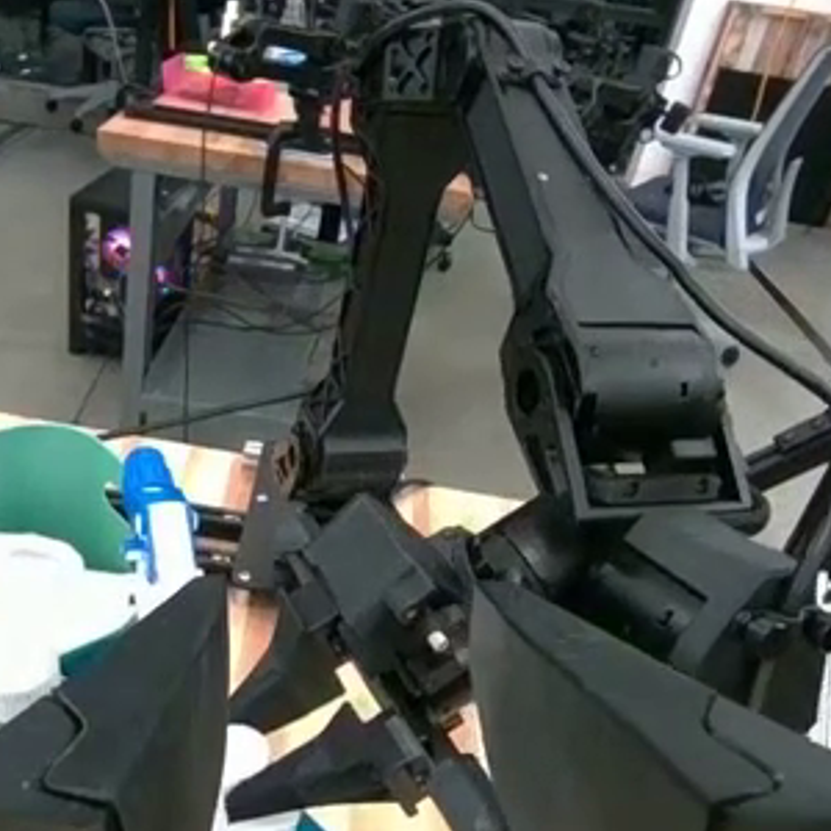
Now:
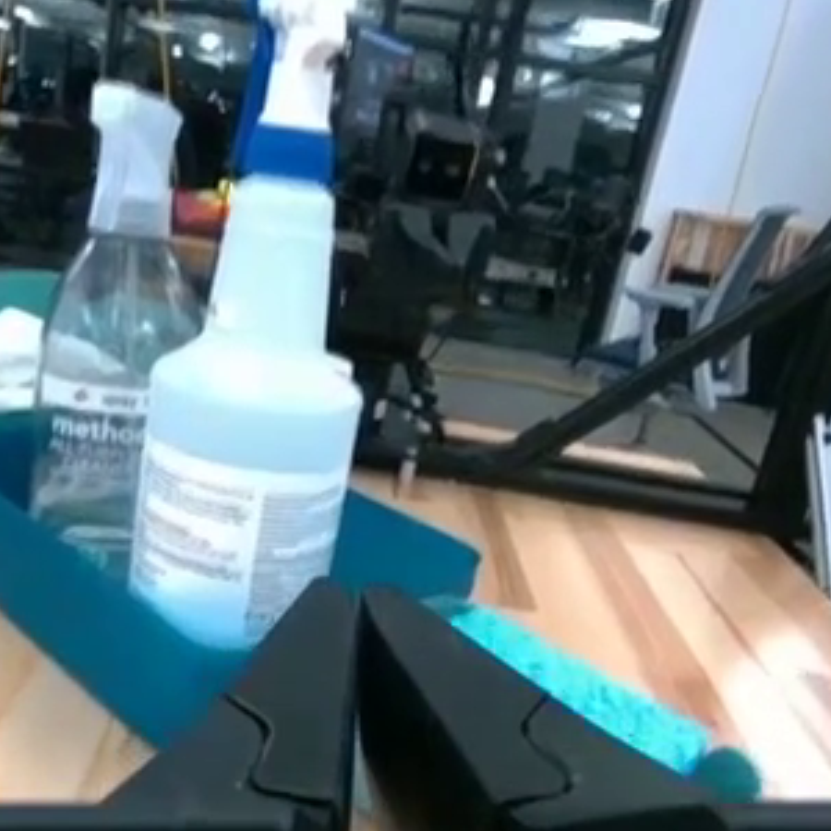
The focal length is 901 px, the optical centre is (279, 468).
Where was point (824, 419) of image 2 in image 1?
[827, 579]
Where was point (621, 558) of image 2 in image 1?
hidden
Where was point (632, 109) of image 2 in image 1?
out of view
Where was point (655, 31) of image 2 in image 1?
out of view
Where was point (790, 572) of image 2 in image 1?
hidden
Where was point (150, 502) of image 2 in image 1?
out of view
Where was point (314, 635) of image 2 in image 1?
on the gripper
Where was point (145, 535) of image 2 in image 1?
out of view
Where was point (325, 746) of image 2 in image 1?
on the gripper
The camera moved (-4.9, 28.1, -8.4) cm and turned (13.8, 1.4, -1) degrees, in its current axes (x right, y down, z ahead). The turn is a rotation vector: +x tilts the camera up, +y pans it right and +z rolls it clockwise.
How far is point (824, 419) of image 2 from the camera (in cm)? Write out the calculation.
Match in image 1: (827, 579)
Lens distortion: small
Without the rotation = (827, 579) rotated by (-13.8, -1.4, 1) degrees = (826, 817)
Disparity in y = 817 − 419 = 398 px
Pixels from centre = 817 − 468 = 349 px
Depth = (focal length × move down − pixels from centre × move ahead) ÷ disparity = (901 × 28.1 − 349 × (-8.4)) ÷ 398 = (25318.1 − (-2931.6)) ÷ 398 = 28249.7 ÷ 398 = 71.0 cm
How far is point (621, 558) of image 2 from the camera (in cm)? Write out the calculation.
Match in image 1: hidden, so can't triangulate
Depth by eye ≈ 66.0 cm
